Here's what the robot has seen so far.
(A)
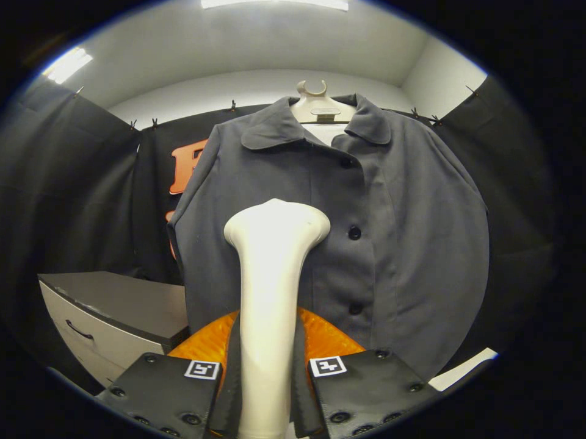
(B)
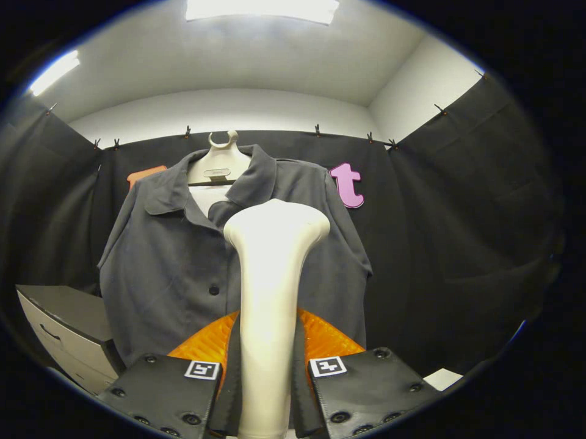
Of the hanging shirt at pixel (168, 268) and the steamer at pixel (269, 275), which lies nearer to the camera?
The steamer.
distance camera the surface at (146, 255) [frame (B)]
24.8 centimeters.
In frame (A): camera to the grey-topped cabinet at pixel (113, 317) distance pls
17.6 centimeters.
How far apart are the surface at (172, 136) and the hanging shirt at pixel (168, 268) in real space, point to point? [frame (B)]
113.7 centimeters.
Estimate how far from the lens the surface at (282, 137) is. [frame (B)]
107.8 centimeters.
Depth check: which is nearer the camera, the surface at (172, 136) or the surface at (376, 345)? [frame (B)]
The surface at (376, 345).
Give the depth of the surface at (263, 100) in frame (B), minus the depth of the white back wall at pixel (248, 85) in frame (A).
26.1 centimeters.
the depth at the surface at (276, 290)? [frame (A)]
11.7 centimeters.
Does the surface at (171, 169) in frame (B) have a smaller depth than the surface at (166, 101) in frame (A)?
Yep.
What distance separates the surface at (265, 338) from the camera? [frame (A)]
9.1 centimeters.
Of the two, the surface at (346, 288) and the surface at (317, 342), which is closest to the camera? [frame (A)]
The surface at (317, 342).
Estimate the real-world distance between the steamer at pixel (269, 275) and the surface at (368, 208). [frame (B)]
103.9 centimeters.
